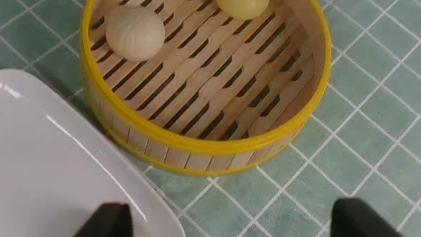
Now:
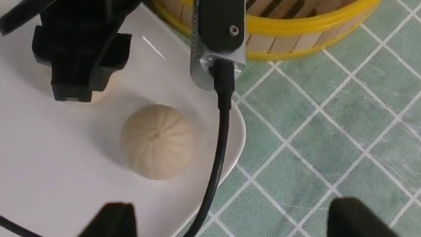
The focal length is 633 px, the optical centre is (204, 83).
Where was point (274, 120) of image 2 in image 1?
[213, 232]
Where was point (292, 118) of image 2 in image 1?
[229, 229]
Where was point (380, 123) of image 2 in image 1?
[308, 233]
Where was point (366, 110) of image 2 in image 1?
[295, 221]
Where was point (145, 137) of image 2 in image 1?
out of view
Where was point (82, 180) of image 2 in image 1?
out of view
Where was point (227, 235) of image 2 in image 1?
out of view
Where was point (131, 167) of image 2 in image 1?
out of view
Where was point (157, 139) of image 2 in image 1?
out of view
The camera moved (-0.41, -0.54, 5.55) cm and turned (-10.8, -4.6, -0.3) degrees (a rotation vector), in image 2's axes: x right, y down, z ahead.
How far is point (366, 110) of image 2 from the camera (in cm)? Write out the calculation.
Match in image 1: (295, 221)
Lens distortion: small
Without the rotation = (295, 221) rotated by (10.8, 4.6, 0.3) degrees = (345, 101)
Disparity in x = 345 - 366 = -21 px
Pixels from centre = 345 - 204 = 141 px
Depth = (focal length * move right - pixels from centre * move ahead) / disparity = (633 * (-0.41) - 141 * 5.55) / (-21) = (-259.53 - 782.55) / (-21) = -1042.08 / (-21) = 49.6 cm
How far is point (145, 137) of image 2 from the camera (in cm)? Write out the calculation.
Match in image 1: out of view, so can't triangulate
Depth by eye ~ 43.4 cm
